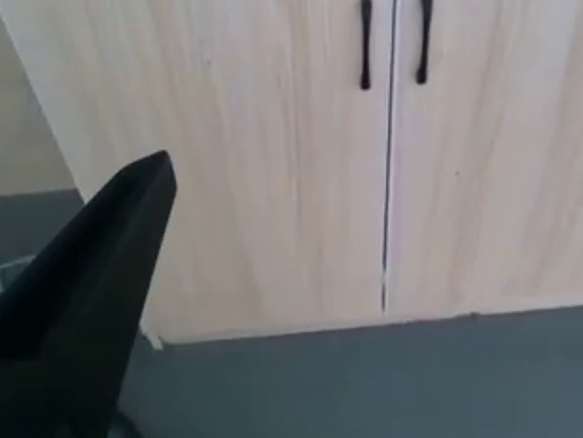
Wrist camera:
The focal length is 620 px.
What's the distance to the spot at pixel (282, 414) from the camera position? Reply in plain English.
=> The camera is separated from the spot at pixel (282, 414) by 117.1 centimetres.
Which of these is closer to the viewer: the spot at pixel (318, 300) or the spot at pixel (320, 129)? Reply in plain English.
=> Measured from the camera, the closer of the spot at pixel (318, 300) and the spot at pixel (320, 129) is the spot at pixel (320, 129).
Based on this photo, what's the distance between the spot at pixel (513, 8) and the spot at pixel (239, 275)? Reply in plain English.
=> Between the spot at pixel (513, 8) and the spot at pixel (239, 275), the distance is 62.7 centimetres.
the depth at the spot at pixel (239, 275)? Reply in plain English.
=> The image puts the spot at pixel (239, 275) at a depth of 109.3 centimetres.
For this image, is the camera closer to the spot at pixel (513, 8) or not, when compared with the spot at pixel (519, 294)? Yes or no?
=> Yes
